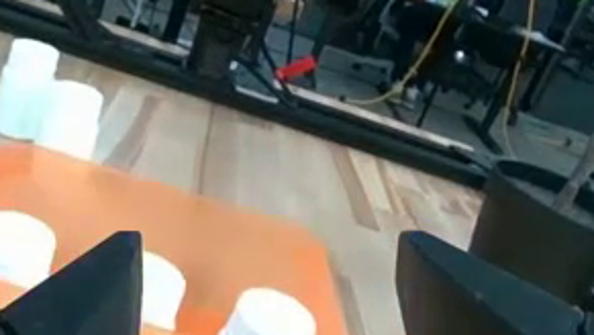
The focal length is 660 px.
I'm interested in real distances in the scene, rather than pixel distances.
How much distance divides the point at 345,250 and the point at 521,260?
131 millimetres

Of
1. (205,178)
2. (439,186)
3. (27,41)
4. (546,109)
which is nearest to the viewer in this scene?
(27,41)

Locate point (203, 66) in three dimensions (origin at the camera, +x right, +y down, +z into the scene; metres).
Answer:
(-0.108, -0.115, 0.748)

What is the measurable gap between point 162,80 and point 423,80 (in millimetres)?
3910

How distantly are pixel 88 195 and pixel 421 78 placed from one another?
4.265m

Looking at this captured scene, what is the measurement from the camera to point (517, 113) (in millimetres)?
4693

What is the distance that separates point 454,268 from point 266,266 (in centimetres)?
30.0

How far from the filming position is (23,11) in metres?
0.735

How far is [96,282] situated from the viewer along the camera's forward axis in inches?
3.30

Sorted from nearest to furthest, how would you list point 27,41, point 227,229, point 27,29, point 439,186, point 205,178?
point 227,229, point 27,41, point 205,178, point 27,29, point 439,186

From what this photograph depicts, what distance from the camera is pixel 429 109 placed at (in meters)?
4.490

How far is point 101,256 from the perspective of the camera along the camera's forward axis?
3.71 inches

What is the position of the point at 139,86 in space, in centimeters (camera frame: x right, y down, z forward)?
(-17.0, -8.7, 70.4)

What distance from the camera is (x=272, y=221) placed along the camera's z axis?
382mm

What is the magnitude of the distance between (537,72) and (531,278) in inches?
171.42

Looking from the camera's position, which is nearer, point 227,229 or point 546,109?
point 227,229

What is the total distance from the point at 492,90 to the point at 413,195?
4.103 meters

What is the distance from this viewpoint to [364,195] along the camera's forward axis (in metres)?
0.663

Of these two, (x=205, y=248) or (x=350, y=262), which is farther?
(x=350, y=262)

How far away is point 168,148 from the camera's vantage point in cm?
59.0

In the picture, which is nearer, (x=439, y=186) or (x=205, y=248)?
(x=205, y=248)

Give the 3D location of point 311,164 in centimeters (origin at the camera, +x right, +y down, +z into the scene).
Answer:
(1.3, -0.3, 68.6)

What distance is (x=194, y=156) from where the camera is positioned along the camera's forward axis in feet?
1.966
